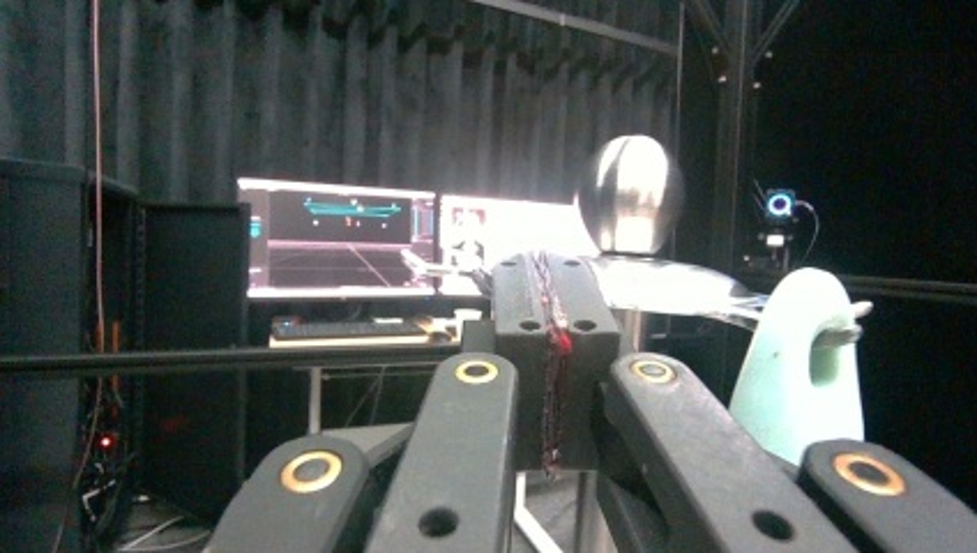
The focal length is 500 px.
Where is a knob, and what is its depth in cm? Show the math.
Location: (630, 194)
Edges: (630, 137), (630, 254)
Span in pixels = 254 − 137 = 117 px
Real span ≈ 3.4 cm
Distance from the camera = focal length × real span ÷ span in pixels = 500 × 3.4 ÷ 117 = 14.5 cm
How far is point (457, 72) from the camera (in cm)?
204.7
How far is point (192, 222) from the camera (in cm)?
147.2
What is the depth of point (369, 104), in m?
1.956
